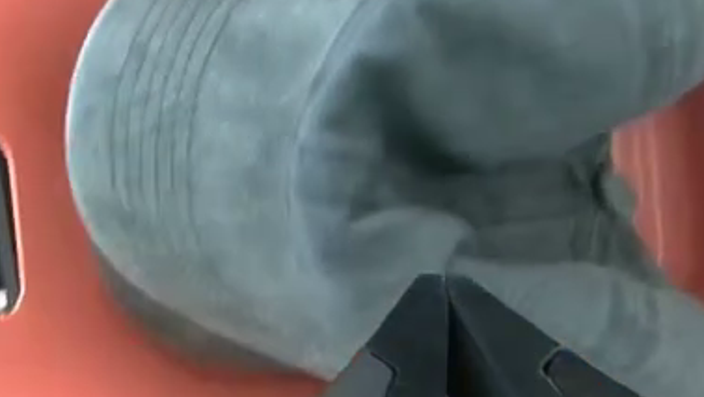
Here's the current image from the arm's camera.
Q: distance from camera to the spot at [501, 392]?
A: 6.6 centimeters
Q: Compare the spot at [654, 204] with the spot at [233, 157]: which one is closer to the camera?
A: The spot at [233, 157]
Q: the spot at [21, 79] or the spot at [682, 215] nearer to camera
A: The spot at [21, 79]
